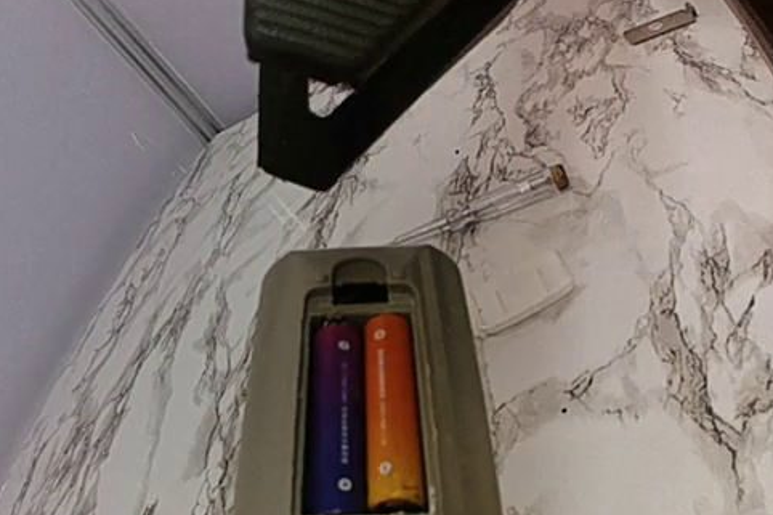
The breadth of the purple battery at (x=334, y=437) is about 0.4 in.
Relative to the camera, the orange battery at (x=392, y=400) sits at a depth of 3.9 in.
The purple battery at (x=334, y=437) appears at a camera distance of 3.8 in.
